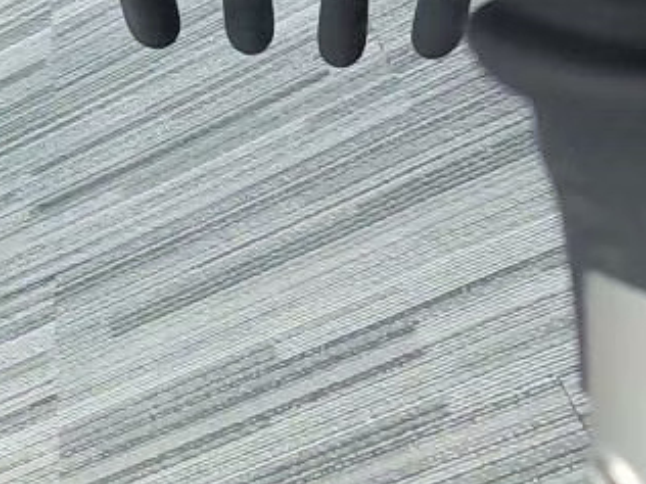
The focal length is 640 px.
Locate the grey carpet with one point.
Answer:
(277, 331)

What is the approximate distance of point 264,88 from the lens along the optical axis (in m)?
0.68

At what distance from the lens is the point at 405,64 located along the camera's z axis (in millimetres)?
630

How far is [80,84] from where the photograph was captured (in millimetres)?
772

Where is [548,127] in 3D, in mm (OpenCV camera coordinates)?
(22, -11, 65)

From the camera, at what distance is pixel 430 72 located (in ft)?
2.02

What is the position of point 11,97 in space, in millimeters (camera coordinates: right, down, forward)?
(-414, -192, 805)

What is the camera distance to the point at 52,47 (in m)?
0.82

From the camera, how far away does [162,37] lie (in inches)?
6.05

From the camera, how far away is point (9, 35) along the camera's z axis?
0.86m

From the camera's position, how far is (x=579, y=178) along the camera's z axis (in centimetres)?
6.5
